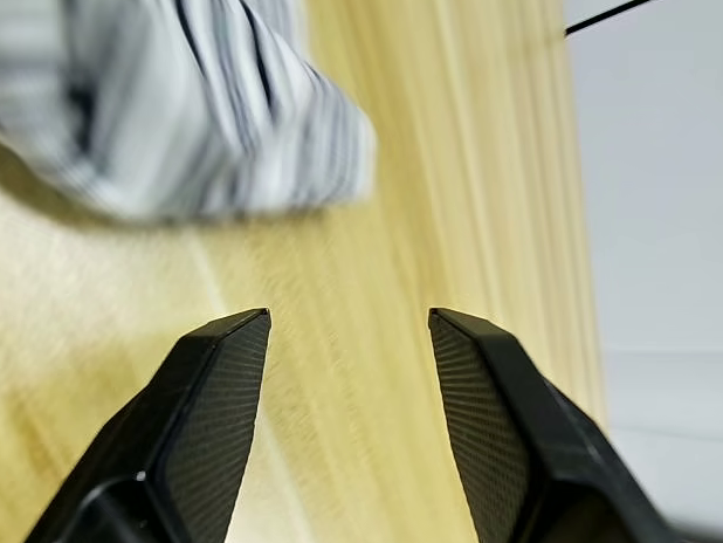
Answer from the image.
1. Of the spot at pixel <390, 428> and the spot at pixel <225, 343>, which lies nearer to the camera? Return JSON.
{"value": "spot at pixel <225, 343>"}
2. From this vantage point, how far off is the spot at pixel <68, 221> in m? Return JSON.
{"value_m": 0.094}
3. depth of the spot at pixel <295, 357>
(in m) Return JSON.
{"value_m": 0.147}
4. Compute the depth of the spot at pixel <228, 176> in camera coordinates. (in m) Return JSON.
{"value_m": 0.103}
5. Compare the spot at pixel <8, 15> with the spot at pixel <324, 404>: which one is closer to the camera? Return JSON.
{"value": "spot at pixel <8, 15>"}
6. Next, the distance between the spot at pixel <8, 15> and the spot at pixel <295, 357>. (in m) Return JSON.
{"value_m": 0.124}
